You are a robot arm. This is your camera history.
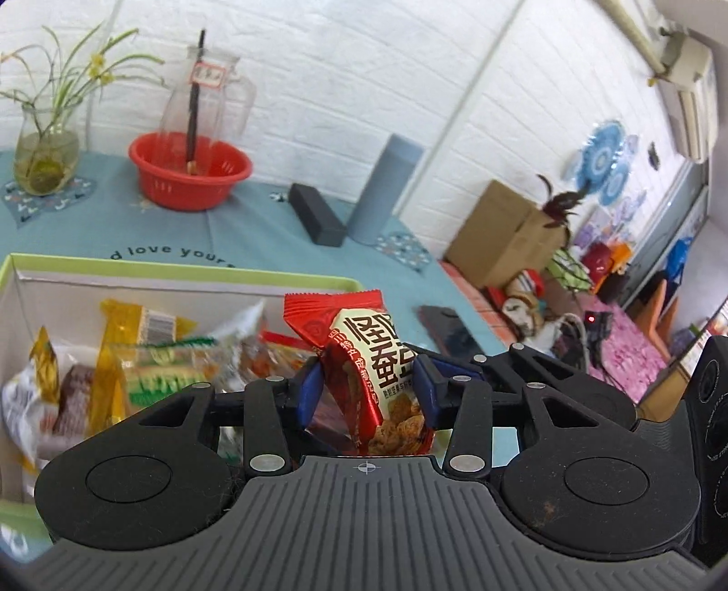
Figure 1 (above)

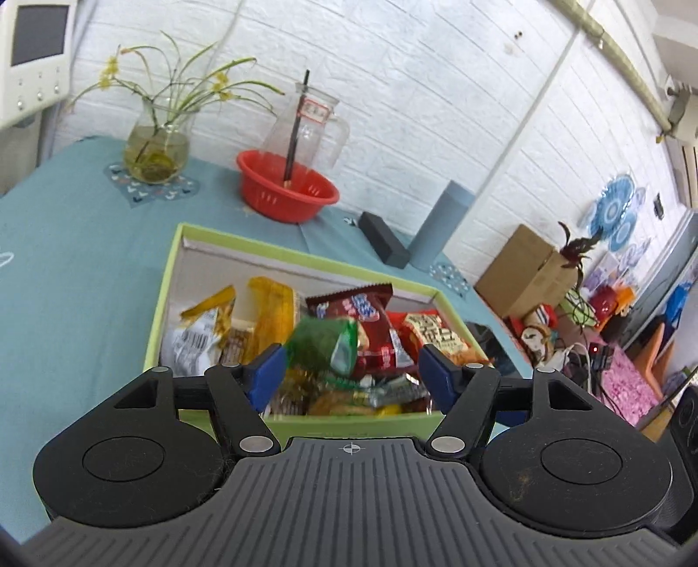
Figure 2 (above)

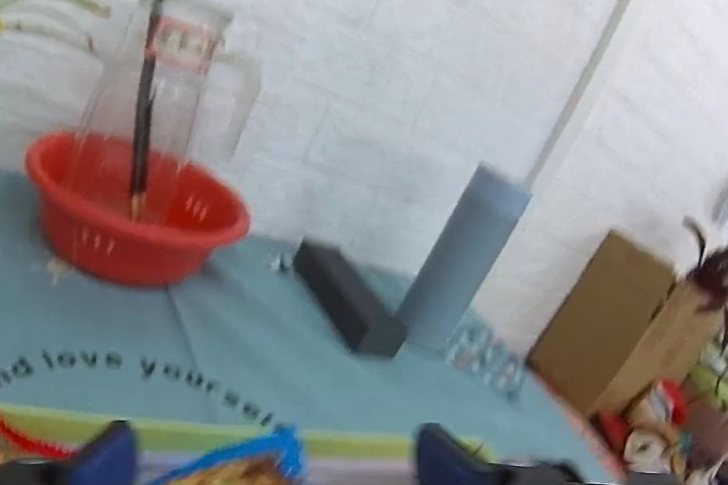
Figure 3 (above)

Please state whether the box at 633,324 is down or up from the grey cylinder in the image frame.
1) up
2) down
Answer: 2)
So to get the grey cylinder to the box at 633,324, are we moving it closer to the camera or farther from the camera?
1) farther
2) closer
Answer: 1)
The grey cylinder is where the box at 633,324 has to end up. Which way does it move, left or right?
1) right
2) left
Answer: 2)
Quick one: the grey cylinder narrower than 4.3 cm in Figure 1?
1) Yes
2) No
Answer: 2)
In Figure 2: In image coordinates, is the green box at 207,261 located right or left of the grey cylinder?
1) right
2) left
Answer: 2)
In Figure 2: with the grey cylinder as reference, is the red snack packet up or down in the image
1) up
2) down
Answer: 2)
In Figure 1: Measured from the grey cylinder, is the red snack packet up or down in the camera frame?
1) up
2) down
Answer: 2)
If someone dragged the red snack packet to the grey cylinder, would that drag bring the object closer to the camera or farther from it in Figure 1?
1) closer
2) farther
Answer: 2)
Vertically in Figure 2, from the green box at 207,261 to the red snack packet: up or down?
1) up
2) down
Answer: 2)
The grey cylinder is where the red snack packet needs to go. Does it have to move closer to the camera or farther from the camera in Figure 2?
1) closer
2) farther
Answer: 2)
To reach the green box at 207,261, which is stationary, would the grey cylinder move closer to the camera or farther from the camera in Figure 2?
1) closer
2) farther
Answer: 1)
